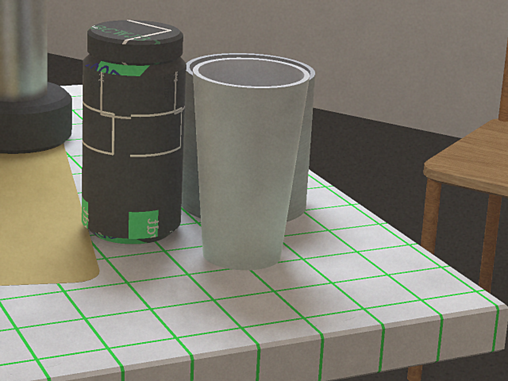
The jar at <132, 131> — depth in centimeters?
About 78.8 cm
Which is at less depth: the spot at pixel <82, 321> or the spot at pixel <186, 56>?
The spot at pixel <82, 321>
is the spot at pixel <109, 329> more distant from the lens than the spot at pixel <359, 232>
Write 1 for yes and 0 for no.
0
Depth of the cup at <247, 156> from the viewer in centimeters?
About 75.9 cm
What's the as-the-crow-flies distance from the spot at pixel <82, 321> to the spot at pixel <264, 236> in centimeters?
About 12.8 cm
Estimate how far from the lens the spot at pixel <264, 236> is. [centimeters]
About 78.4 cm
For this image, determine the depth of the spot at pixel <175, 170>. [centimeters]
About 81.3 cm
